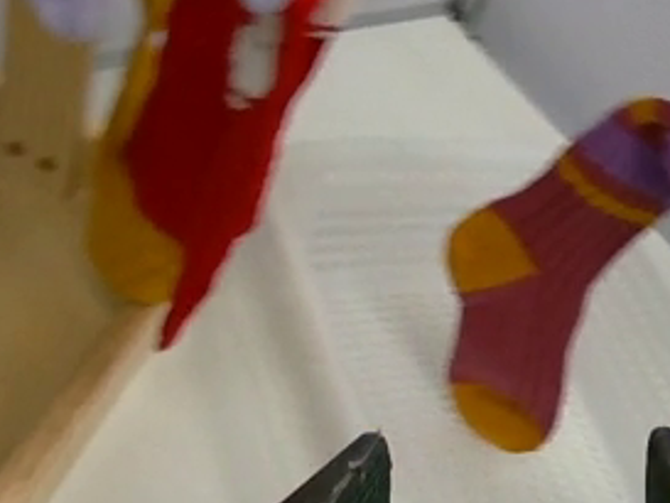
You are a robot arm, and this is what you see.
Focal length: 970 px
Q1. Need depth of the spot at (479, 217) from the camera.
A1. 496 mm

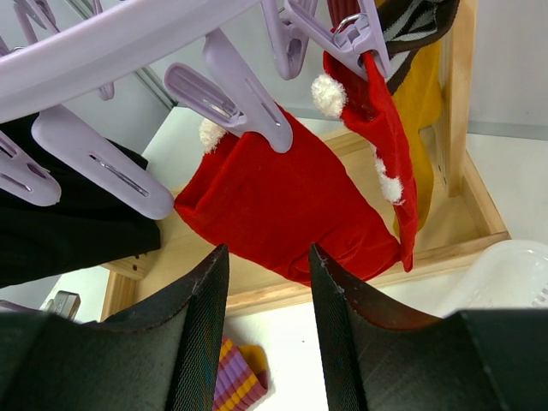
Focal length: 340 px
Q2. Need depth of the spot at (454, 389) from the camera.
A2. 39 mm

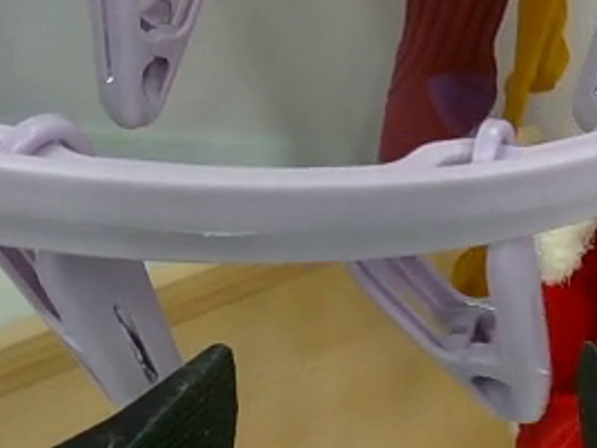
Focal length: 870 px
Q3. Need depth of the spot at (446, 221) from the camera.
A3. 120 mm

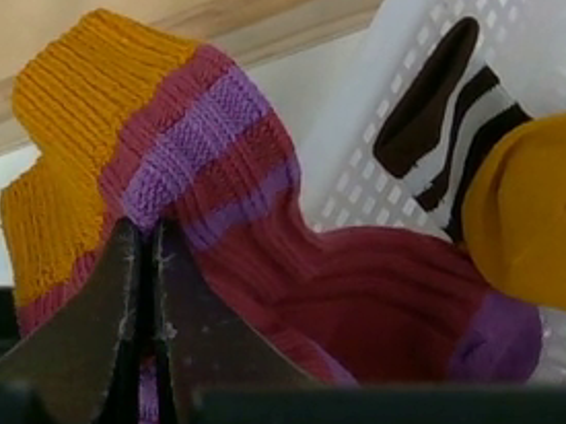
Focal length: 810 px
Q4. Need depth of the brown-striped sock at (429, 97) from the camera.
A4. 318 mm

